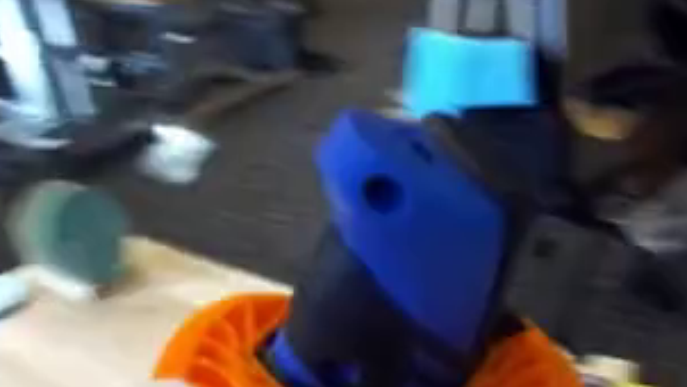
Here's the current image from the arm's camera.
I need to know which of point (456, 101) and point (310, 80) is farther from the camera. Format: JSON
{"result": "point (310, 80)"}
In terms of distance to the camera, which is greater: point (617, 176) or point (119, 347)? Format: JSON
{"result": "point (617, 176)"}
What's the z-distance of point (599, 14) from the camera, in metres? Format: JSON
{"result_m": 2.71}
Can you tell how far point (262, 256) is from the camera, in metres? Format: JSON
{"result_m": 2.94}
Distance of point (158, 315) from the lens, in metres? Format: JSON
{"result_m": 0.95}
